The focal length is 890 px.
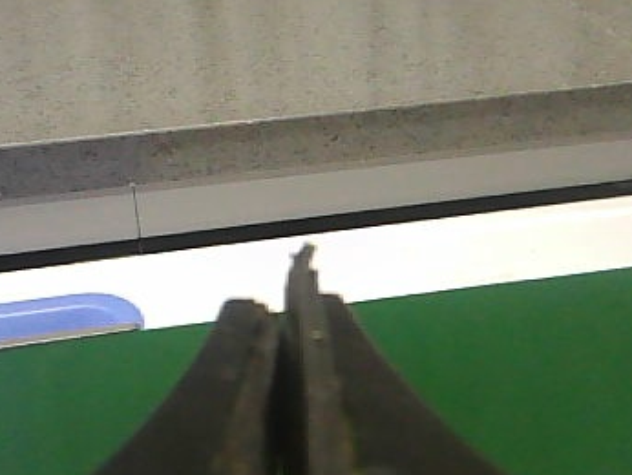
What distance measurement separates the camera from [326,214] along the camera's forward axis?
25.23 inches

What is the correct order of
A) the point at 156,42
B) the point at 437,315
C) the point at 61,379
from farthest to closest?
the point at 156,42, the point at 437,315, the point at 61,379

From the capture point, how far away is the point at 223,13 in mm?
776

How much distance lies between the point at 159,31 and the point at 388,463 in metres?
0.700

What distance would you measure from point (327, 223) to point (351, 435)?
0.563 meters

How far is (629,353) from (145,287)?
0.306 metres

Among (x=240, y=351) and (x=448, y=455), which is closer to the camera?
(x=448, y=455)

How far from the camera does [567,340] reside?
0.433m

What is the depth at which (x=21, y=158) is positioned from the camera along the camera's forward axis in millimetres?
567

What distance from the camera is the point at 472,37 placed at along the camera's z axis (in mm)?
700

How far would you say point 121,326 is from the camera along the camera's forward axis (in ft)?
1.466

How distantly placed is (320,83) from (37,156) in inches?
8.01

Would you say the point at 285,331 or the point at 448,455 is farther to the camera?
the point at 285,331

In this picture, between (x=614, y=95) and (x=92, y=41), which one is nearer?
(x=614, y=95)

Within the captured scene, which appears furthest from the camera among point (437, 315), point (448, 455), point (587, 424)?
point (437, 315)

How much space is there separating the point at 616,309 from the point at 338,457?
395 millimetres

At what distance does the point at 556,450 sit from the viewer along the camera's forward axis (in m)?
0.377

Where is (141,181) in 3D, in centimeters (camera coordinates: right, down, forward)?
(-11.7, -3.7, 59.4)

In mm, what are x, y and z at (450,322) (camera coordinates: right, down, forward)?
(65, 41, 446)

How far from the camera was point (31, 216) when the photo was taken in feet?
1.969

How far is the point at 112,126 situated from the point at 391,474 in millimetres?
530

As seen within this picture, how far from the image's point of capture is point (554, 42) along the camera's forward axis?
0.678m

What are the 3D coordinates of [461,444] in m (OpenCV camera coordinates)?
(0.013, 0.018, 0.083)
